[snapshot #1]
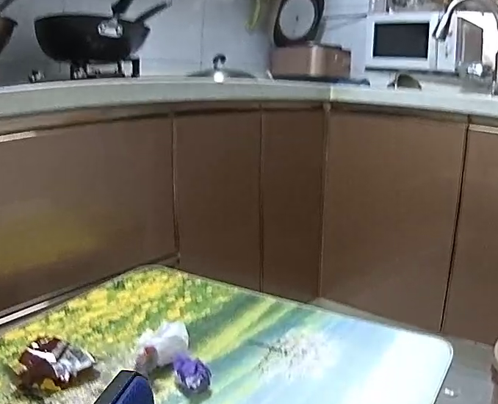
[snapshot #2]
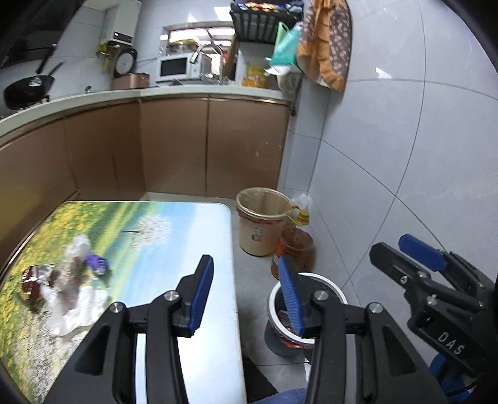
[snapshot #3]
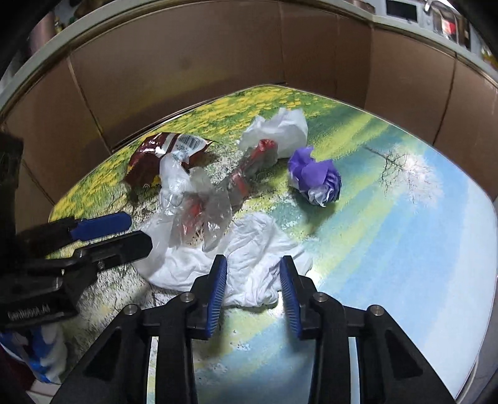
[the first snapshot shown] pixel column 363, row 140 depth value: 1.33 metres
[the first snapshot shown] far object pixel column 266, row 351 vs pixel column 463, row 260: pixel column 463, row 260
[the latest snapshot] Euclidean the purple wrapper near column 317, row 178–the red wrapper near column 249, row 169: 0.06 metres
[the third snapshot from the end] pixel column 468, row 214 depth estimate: 1.15 metres
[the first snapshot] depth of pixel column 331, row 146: 1.41 metres
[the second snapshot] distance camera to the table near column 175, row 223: 0.42 metres
